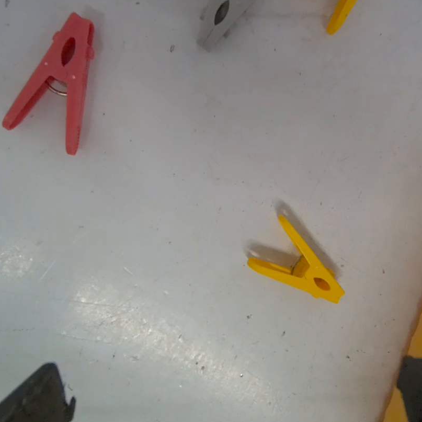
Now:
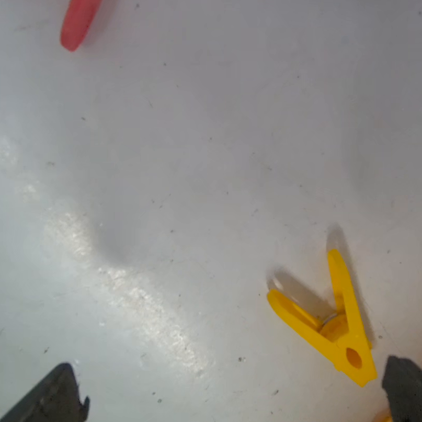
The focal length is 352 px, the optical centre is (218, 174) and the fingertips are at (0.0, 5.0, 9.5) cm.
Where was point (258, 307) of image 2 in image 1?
[245, 274]
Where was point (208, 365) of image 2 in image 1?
[227, 329]
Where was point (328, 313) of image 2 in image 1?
[295, 260]
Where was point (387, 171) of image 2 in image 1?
[296, 151]
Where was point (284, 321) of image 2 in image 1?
[266, 276]
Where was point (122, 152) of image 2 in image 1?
[122, 203]
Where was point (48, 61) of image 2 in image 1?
[62, 167]
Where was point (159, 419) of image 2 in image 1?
[206, 381]
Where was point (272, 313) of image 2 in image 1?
[256, 274]
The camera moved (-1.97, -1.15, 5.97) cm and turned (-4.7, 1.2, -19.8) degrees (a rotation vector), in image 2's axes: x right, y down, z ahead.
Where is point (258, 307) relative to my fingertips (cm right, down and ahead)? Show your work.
Same point in image 1: (245, 274)
Lens distortion: small
With the camera's turn undone = (245, 274) rotated by (4.7, -1.2, 19.8) degrees = (207, 246)
Shift in y = 246 - 307 = -61 px
Pixels from centre = 246 - 174 = 72 px
Depth = (focal length * move down - pixels from centre * move ahead) / shift = (352 * (-1.15) - 72 * 5.97) / (-61) = (-404.8 - 429.84) / (-61) = -834.64 / (-61) = 13.7 cm
Right of the camera ~ 1.5 cm
Down from the camera ~ 4.9 cm
From the fingertips = (right, down, depth) - fingertips = (1.5, 4.9, 13.7) - (0.0, 5.0, 9.5) = (1.5, -0.1, 4.2) cm
Between the fingers? no
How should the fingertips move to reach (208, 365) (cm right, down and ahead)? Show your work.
Same point in image 1: (227, 329)
Lens distortion: small
With the camera's turn undone = (227, 329) rotated by (4.7, -1.2, 19.8) degrees = (173, 289)
Shift in y = 289 - 365 = -76 px
Pixels from centre = 289 - 174 = 115 px
Depth = (focal length * move down - pixels from centre * move ahead) / shift = (352 * (-1.15) - 115 * 5.97) / (-76) = (-404.8 - 686.55) / (-76) = -1091.35 / (-76) = 14.4 cm
Right of the camera ~ -0.4 cm
Down from the camera ~ 7.4 cm
From the fingertips = (right, down, depth) - fingertips = (-0.4, 7.4, 14.4) - (0.0, 5.0, 9.5) = (-0.4, 2.4, 4.9) cm
Between the fingers? no
